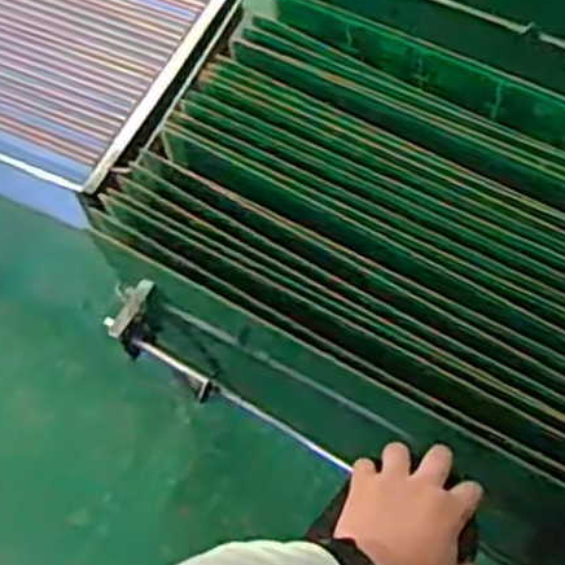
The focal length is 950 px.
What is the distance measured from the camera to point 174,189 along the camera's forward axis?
109.2cm

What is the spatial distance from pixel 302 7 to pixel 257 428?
0.585m

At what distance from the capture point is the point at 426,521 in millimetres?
688

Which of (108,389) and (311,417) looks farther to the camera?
(108,389)

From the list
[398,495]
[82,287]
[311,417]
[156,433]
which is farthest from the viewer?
[82,287]

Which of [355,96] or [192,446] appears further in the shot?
[192,446]

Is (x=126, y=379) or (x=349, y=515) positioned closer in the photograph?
(x=349, y=515)

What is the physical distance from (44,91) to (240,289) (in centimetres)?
59.7

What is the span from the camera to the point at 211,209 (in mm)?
1095

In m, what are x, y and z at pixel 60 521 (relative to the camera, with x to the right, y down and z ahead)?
(-0.286, 0.307, 1.261)

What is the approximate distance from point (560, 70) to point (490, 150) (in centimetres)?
41.6

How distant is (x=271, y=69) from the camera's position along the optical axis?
102.2cm

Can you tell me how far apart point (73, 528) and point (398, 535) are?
2.305 ft

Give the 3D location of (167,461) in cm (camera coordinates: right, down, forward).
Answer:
(-15.3, 23.9, 129.8)

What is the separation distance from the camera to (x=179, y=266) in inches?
44.85

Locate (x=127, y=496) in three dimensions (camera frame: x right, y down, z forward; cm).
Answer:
(-20.3, 28.0, 127.8)

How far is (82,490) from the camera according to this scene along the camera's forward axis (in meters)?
1.272

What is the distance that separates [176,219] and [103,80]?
1.750 ft

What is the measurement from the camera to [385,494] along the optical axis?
0.724 meters

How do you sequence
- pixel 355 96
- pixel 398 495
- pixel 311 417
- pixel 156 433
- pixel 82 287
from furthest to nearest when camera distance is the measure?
pixel 82 287, pixel 156 433, pixel 311 417, pixel 355 96, pixel 398 495

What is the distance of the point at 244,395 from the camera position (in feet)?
3.829

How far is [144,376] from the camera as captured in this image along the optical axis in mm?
1318

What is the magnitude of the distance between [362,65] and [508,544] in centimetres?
62.4
